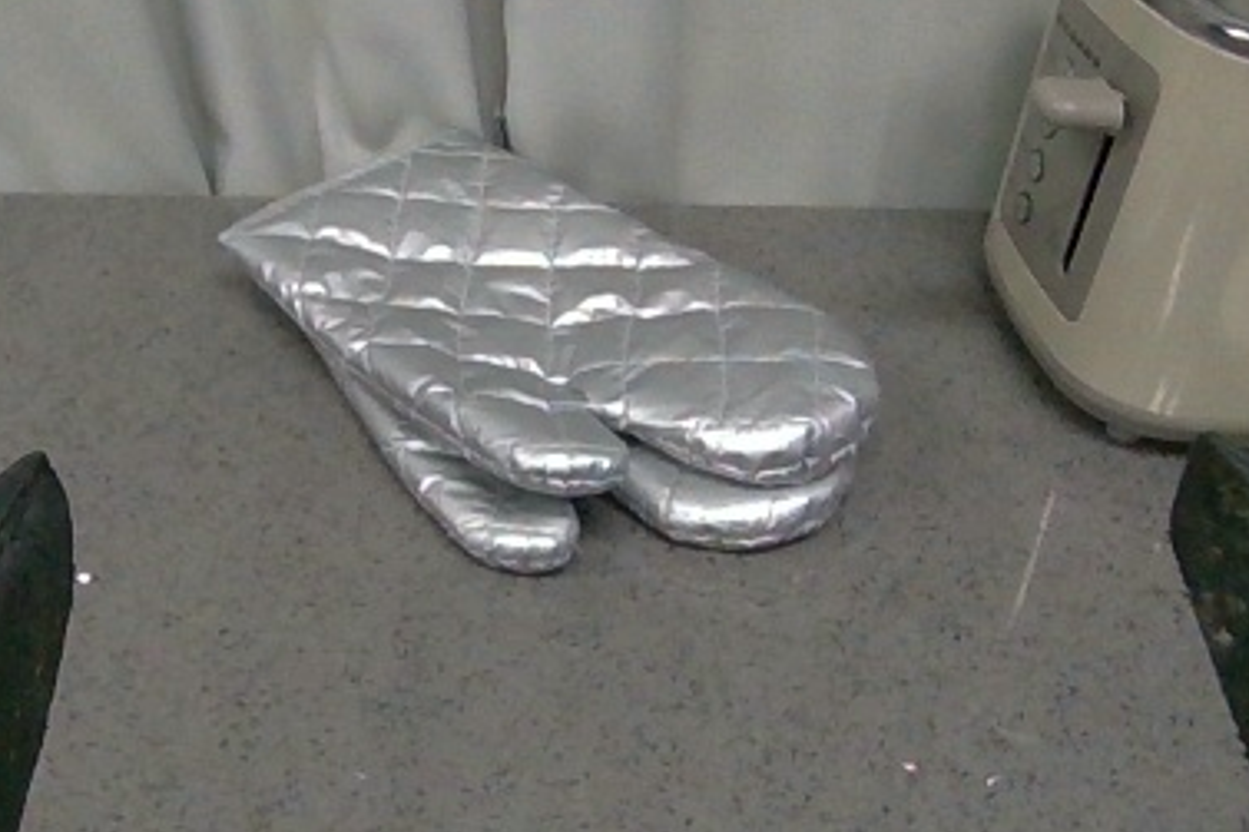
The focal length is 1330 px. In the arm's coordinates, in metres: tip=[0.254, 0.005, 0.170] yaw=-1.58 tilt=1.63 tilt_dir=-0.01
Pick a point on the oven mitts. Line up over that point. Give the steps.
Oven mitts: at (551, 339)
Where the gripper would land: below the picture
Gap right in the picture: about 0.024 m
Gap up in the picture: about 0.387 m
Picture right, in the arm's axes = (cos(yaw), sin(yaw)) = (cos(-1.58), sin(-1.58)) = (-0.009, -1.000)
Picture up, in the arm's axes = (-sin(yaw), cos(yaw)) = (1.000, -0.009)
Move = gap right * picture right + gap up * picture up = 0.024 * (-0.009, -1.000) + 0.387 * (1.000, -0.009) = (0.387, -0.027) m
New position = tip + move = (0.254, 0.005) + (0.387, -0.027) = (0.641, -0.022) m
Distance to move = sqrt(0.387^2 + (-0.027)^2) = 0.388 m
Lined up before moving (within 0.02 m)? 0.388 >= 0.02, so no
